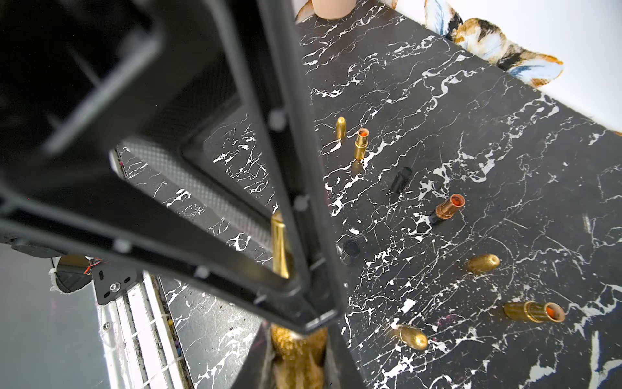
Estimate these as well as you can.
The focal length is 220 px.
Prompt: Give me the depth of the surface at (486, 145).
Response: 0.359 metres

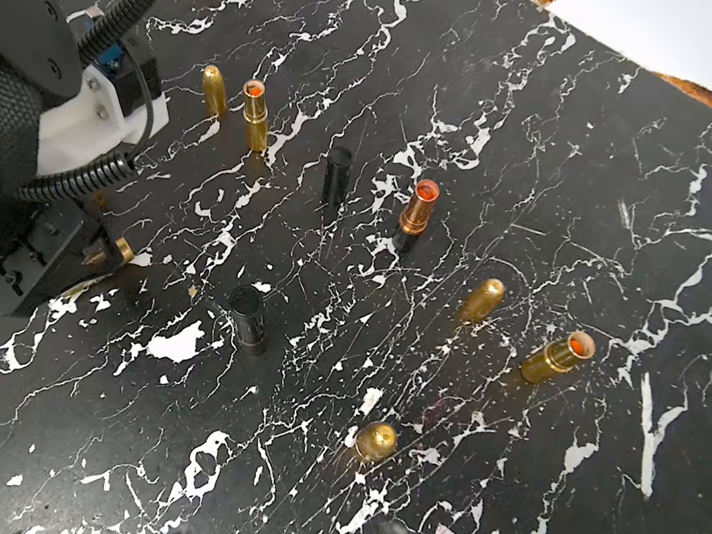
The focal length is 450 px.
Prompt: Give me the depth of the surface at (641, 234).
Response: 0.409 metres

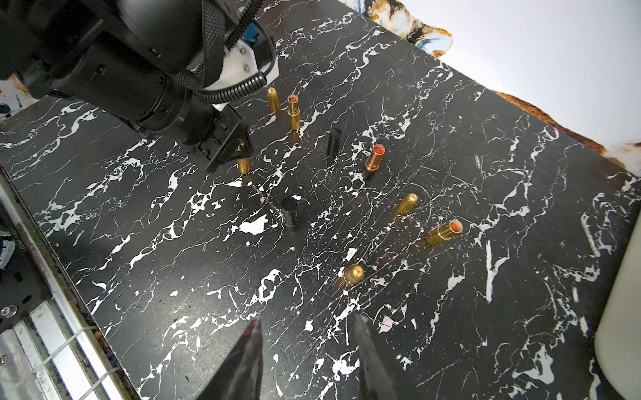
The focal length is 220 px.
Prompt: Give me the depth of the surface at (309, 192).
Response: 0.354 metres

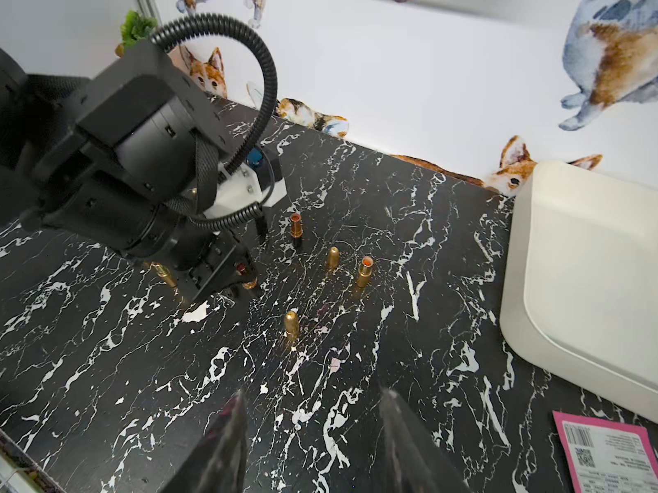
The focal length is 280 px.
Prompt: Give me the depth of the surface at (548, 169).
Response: 0.533 metres

